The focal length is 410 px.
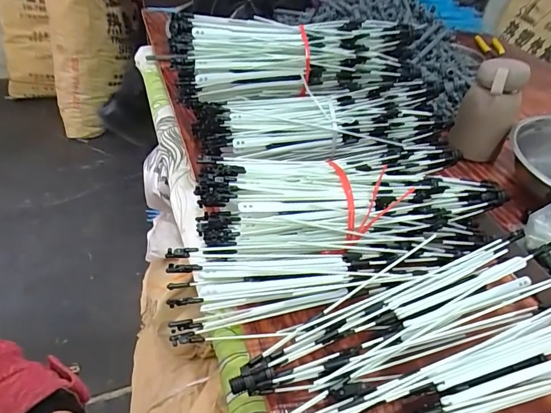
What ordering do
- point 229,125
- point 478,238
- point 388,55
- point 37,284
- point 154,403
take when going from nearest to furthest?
1. point 478,238
2. point 229,125
3. point 388,55
4. point 154,403
5. point 37,284

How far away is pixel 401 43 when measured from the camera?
22.02 inches

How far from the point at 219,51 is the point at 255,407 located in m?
0.411

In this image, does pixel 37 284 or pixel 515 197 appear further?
pixel 37 284

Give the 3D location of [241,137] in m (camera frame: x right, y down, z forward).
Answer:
(-0.043, -0.086, 0.514)

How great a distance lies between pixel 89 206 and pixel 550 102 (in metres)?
1.623

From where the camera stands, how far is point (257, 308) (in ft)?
1.272

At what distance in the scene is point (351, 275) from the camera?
1.315 feet

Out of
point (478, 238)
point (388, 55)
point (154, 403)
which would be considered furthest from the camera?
point (154, 403)

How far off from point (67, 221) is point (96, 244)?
0.797 feet

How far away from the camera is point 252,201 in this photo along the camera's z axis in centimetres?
41.0

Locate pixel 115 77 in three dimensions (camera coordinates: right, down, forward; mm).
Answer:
(-819, -659, 2095)

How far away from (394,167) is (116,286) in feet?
3.791

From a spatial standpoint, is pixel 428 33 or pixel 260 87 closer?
pixel 260 87

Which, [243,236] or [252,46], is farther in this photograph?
[252,46]

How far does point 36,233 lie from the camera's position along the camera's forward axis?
1653 millimetres

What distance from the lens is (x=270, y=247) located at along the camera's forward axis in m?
0.417

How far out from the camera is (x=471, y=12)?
4.663 feet

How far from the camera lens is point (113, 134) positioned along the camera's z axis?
2.082m

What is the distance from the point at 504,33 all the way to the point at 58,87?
7.739 ft

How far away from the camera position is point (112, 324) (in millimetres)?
1291

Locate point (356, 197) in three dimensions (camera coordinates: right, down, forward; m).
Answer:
(0.085, -0.009, 0.432)

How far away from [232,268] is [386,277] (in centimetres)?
15.0
